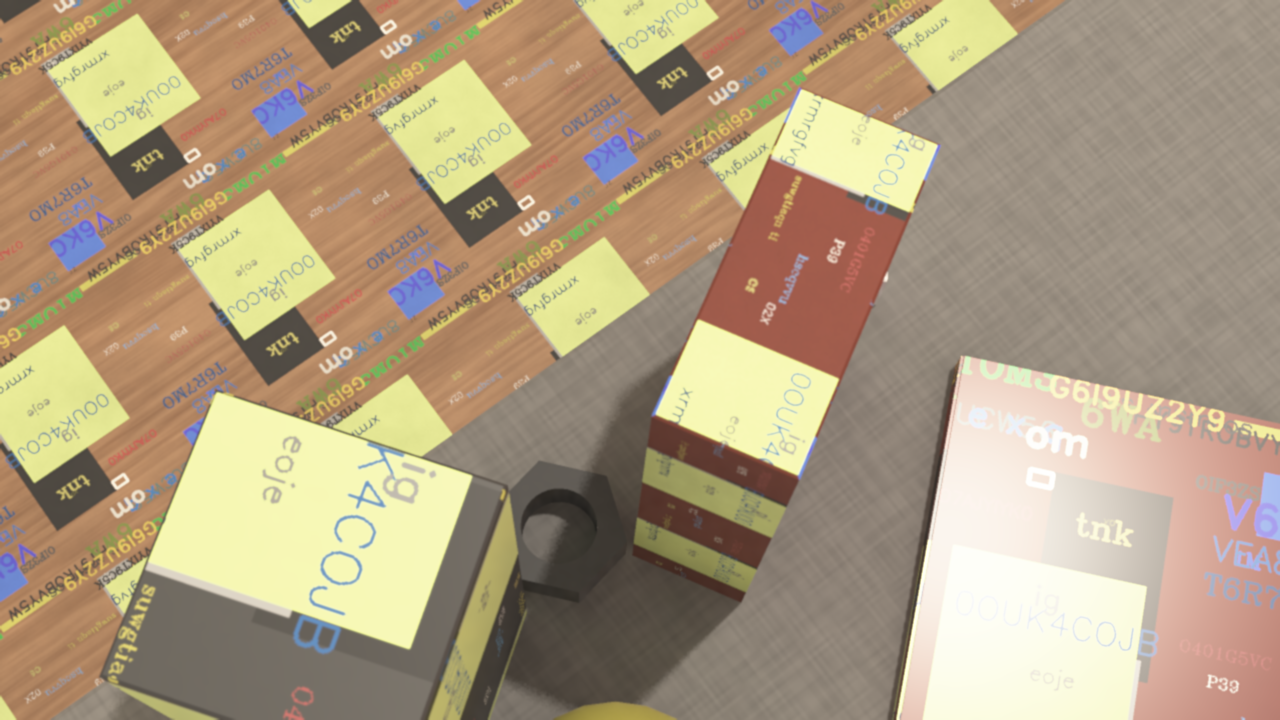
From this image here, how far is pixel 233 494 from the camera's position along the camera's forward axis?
46.0 cm

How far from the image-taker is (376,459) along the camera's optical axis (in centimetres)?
46.3

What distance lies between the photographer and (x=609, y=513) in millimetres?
628

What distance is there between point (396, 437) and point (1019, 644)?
80.3cm

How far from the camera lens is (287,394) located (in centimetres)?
138.3

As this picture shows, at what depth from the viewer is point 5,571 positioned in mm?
1341

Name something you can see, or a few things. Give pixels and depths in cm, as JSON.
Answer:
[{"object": "nut", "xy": [581, 495], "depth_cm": 62.9}]

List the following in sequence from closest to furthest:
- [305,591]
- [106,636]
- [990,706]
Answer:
[305,591] < [990,706] < [106,636]

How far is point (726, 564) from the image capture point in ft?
1.96

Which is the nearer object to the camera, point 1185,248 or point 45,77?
point 1185,248

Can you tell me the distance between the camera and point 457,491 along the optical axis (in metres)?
0.46

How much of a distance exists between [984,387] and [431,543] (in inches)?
10.05

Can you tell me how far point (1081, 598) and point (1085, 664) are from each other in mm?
21

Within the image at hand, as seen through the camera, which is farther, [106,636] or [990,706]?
[106,636]

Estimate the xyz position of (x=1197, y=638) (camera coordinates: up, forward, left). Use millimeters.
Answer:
(-89, 631, -178)

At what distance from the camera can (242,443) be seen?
463mm

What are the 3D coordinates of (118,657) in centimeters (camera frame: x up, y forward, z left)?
(-6.7, 44.8, 11.8)

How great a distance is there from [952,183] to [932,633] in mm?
159
